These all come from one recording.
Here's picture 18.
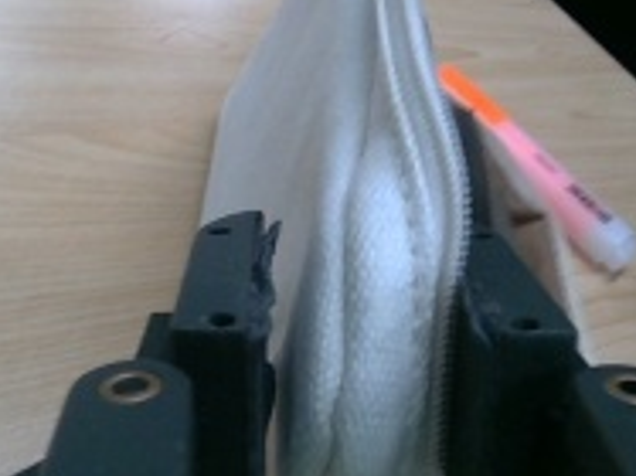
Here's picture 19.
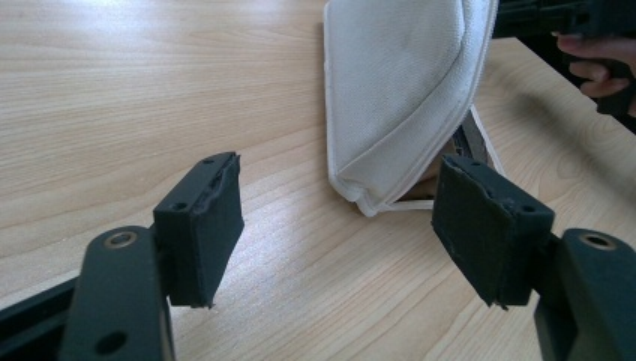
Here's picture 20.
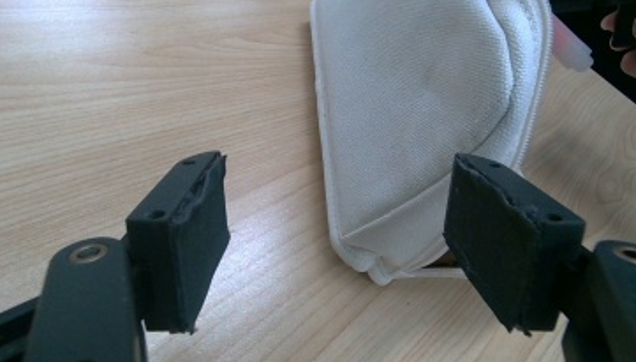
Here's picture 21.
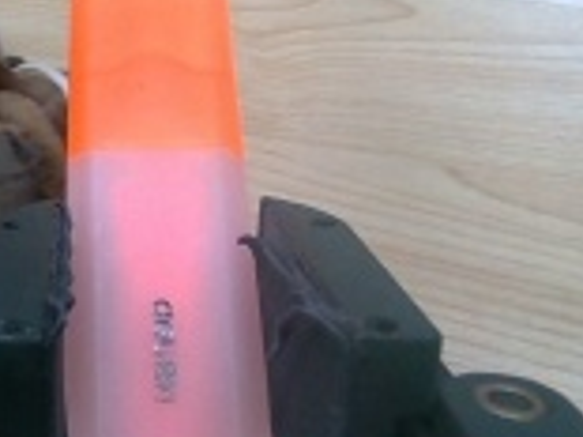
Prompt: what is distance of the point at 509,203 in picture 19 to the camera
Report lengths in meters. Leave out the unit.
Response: 0.075

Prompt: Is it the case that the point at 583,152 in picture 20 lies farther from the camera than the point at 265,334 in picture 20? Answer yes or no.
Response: yes

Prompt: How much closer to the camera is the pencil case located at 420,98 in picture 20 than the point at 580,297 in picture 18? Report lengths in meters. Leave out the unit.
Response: 0.162

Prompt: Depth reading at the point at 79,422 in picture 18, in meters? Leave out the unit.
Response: 0.068

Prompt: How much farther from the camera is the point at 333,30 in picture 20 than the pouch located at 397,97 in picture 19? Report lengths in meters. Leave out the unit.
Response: 0.080

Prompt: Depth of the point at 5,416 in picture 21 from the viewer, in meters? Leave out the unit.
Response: 0.069

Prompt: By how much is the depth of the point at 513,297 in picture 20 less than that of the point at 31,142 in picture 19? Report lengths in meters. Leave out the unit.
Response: 0.069

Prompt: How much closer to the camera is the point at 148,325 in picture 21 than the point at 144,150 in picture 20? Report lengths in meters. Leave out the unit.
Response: 0.095

